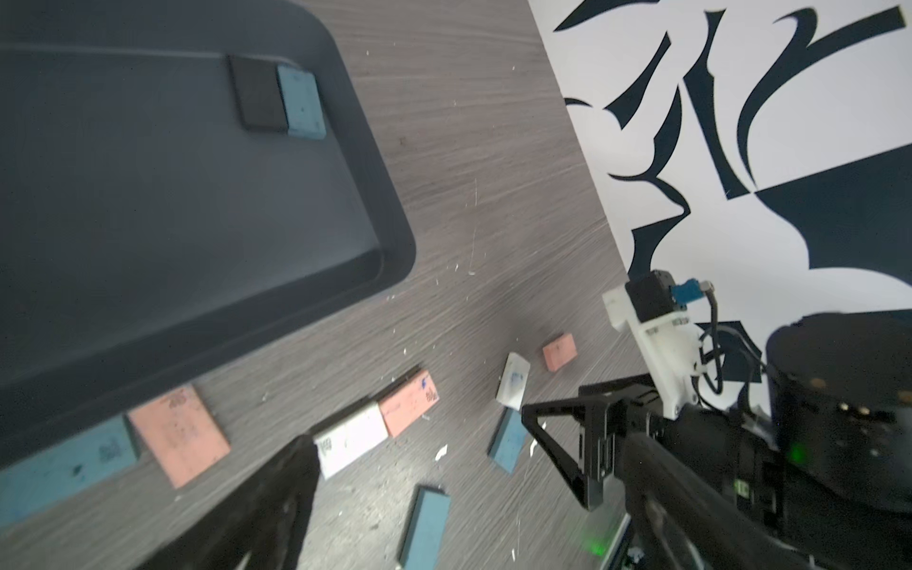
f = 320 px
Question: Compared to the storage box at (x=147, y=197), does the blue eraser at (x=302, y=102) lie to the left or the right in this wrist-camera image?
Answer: Right.

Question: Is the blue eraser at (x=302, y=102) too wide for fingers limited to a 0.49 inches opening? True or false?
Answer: True.

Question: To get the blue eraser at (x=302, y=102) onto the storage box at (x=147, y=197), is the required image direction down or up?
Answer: Down.

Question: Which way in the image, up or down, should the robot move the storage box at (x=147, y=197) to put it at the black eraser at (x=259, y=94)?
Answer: Up.

